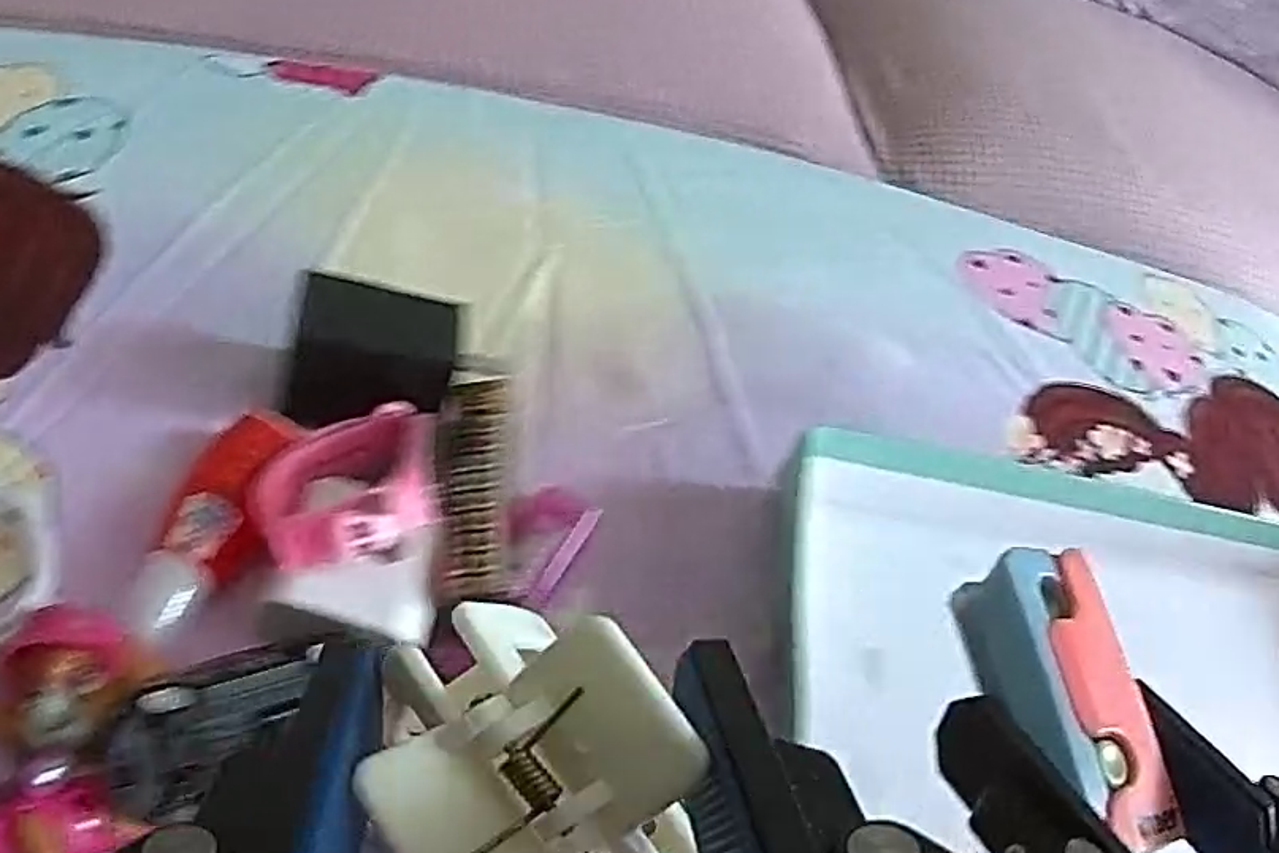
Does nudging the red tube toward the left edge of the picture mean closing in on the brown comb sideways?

No.

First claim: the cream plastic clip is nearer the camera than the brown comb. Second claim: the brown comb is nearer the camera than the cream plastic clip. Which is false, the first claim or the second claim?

The second claim.

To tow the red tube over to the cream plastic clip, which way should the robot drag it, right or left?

Right.

